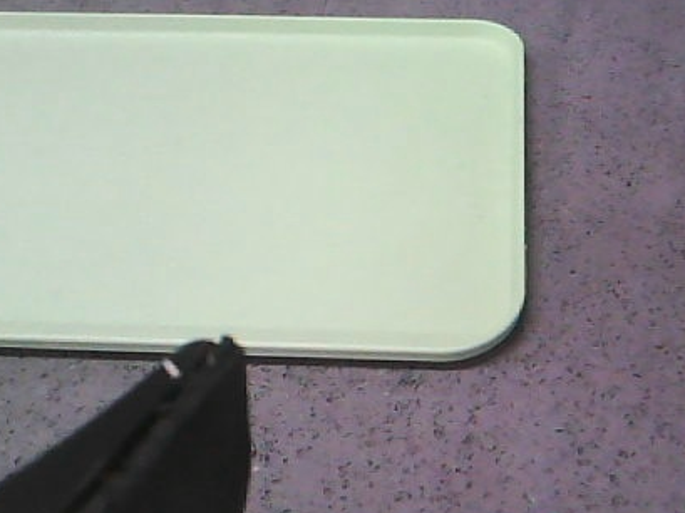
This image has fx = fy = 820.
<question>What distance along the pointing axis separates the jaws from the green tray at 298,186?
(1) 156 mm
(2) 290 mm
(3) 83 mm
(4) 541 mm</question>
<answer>2</answer>
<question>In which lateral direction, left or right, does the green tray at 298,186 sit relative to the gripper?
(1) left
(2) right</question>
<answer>1</answer>
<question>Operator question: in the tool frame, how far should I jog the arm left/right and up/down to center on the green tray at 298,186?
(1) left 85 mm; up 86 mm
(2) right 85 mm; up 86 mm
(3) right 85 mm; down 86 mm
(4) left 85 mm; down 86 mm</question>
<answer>4</answer>
